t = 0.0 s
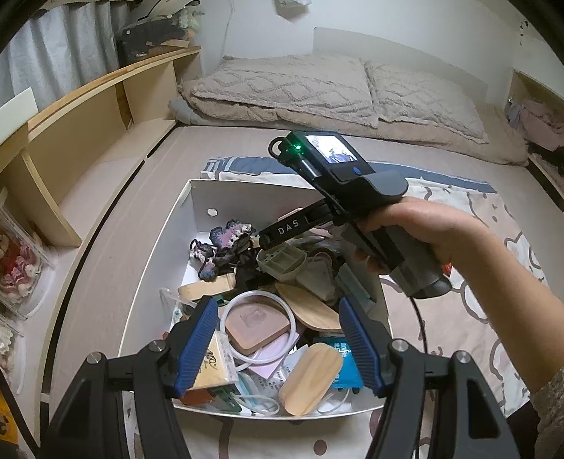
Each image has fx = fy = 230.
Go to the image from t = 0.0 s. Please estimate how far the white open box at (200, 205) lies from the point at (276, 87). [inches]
Somewhere around 24.2 inches.

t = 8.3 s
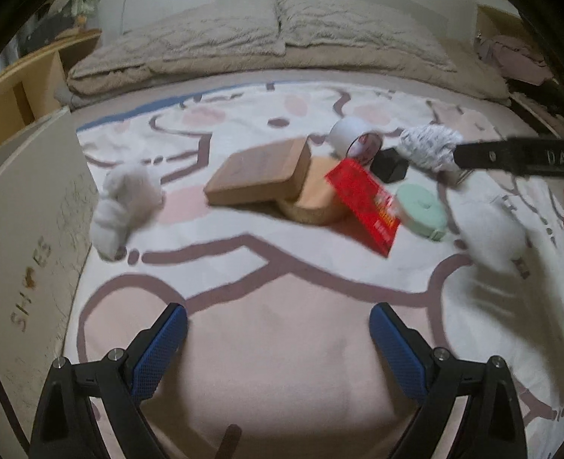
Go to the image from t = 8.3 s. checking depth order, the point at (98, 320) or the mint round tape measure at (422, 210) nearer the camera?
The point at (98, 320) is closer.

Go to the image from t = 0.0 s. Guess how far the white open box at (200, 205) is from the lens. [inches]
It's about 14.5 inches away.

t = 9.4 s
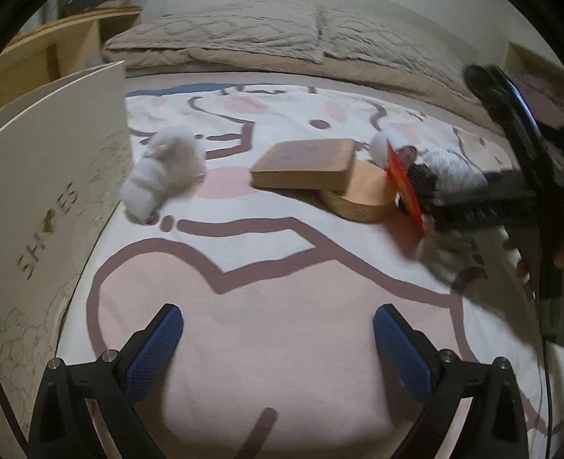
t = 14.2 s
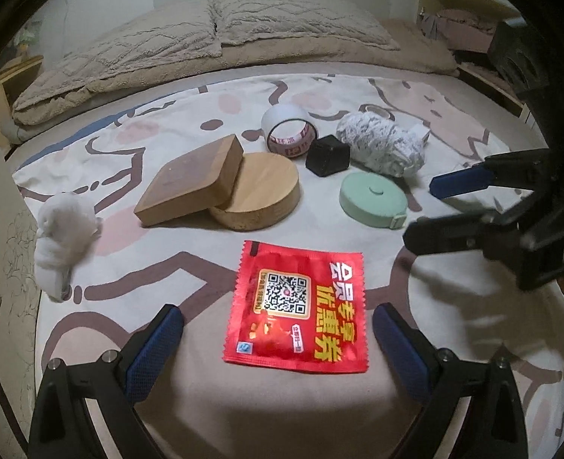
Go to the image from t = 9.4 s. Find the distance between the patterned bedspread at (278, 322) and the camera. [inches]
4.1 inches.

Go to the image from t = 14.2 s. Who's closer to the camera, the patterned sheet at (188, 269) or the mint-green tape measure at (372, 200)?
Going with the patterned sheet.

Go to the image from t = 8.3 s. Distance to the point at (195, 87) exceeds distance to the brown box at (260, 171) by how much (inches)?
11.1 inches.

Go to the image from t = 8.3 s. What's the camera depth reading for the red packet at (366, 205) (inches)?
Around 5.5 inches.

